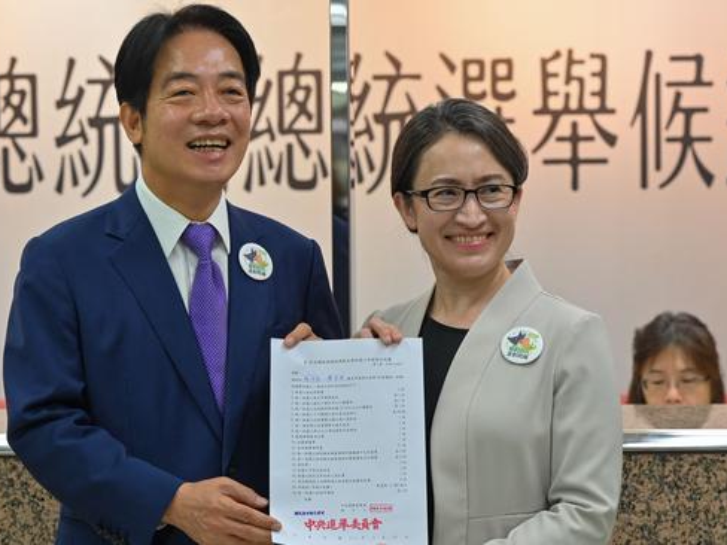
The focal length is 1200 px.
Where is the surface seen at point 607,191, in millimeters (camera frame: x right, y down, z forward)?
(901, -301, 4468)

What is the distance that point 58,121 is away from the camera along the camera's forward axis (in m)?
4.42

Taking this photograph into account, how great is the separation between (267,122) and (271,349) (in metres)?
2.84

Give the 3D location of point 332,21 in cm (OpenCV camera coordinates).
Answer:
(-6, -47, 225)

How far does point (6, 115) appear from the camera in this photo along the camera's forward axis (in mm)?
4425

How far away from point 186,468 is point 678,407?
3.25ft

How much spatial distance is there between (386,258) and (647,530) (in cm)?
256

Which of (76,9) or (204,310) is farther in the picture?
(76,9)

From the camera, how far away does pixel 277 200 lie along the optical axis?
4351mm

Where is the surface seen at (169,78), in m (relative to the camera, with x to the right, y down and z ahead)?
(-0.27, -0.27, 1.64)

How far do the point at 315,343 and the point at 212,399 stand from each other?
0.53 ft

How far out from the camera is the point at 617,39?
4430 mm

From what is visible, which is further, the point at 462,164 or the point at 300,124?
the point at 300,124

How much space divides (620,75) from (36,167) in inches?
86.3

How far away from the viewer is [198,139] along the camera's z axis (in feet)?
5.36

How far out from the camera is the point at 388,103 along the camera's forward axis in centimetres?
441

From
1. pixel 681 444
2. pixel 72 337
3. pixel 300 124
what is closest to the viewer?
pixel 72 337

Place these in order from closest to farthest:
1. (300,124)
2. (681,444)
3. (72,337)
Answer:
(72,337), (681,444), (300,124)

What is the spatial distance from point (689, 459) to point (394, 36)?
277 centimetres

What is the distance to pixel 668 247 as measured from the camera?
4515mm

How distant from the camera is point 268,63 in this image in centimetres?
434

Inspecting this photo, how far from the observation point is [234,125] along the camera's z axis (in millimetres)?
1660

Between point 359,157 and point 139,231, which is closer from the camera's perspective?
point 139,231
